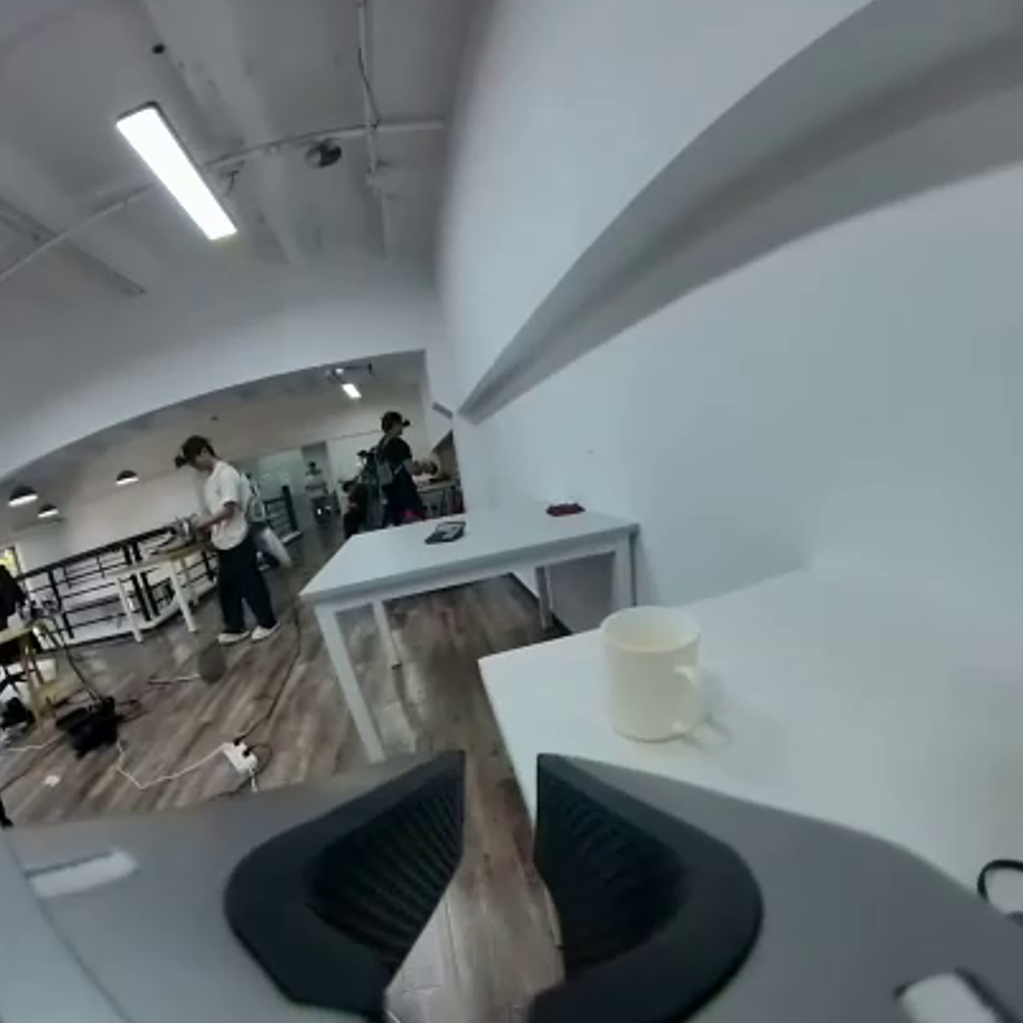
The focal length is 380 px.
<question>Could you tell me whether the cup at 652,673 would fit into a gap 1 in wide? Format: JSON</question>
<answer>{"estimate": false}</answer>
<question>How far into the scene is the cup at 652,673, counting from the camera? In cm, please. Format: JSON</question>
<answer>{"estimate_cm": 28.1}</answer>
